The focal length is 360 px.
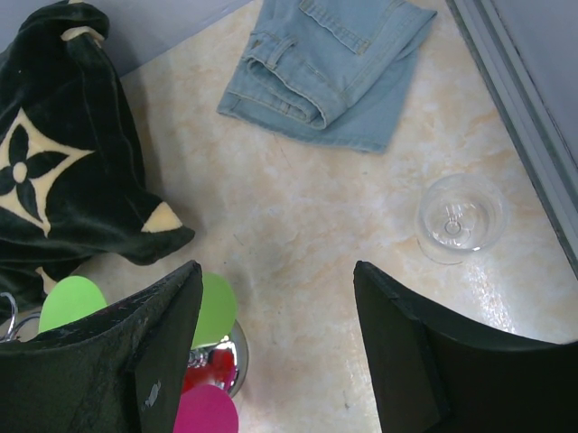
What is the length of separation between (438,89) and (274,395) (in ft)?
1.479

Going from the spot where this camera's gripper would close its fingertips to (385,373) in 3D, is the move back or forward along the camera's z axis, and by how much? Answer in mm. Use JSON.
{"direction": "back", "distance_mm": 42}

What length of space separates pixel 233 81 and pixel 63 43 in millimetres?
237

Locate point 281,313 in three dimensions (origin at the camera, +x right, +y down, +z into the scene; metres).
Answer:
(-0.010, 0.127, 0.479)

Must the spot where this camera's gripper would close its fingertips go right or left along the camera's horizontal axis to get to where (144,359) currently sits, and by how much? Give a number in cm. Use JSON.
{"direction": "left", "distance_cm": 3.1}

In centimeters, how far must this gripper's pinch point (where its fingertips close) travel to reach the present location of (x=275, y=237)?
34.9

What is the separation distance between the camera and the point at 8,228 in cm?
43.6

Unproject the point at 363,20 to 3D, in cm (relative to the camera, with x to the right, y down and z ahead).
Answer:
(9.9, -26.5, 46.7)

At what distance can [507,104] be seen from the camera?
41.6cm

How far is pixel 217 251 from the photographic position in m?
0.527

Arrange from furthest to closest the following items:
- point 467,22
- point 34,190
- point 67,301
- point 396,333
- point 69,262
point 69,262
point 467,22
point 34,190
point 67,301
point 396,333

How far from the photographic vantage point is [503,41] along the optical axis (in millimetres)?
420

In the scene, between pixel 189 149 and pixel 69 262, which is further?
pixel 189 149

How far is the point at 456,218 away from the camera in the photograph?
259 mm

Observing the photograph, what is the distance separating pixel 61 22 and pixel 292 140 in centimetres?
34.9

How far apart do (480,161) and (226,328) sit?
0.354m

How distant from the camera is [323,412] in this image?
17.35 inches

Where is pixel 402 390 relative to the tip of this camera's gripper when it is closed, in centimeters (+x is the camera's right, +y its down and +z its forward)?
(3.3, 2.4, -5.7)

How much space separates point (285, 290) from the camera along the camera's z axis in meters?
0.481

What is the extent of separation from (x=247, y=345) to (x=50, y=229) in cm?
29.4

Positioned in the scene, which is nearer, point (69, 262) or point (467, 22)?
point (467, 22)

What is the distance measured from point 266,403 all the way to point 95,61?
1.713ft

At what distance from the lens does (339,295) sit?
1.491ft

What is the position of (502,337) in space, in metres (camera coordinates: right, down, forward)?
(0.044, 0.024, 0.072)

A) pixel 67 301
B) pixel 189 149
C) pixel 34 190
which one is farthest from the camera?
pixel 189 149

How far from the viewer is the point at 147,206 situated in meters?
0.435
